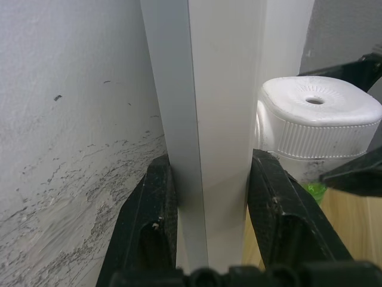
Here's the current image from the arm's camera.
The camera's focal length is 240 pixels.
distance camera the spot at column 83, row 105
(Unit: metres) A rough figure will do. ~0.10 metres.
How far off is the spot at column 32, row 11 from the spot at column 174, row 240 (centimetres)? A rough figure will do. ~9 centimetres.
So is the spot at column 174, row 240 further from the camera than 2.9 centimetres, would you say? Yes.
